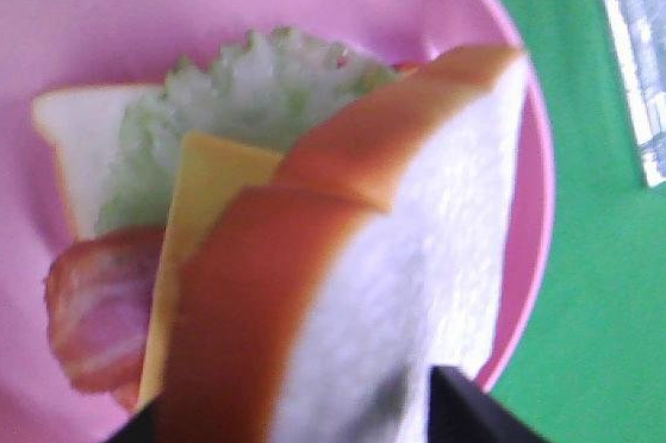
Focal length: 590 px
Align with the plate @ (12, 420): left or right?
left
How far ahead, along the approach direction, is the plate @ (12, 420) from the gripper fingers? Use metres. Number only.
0.041
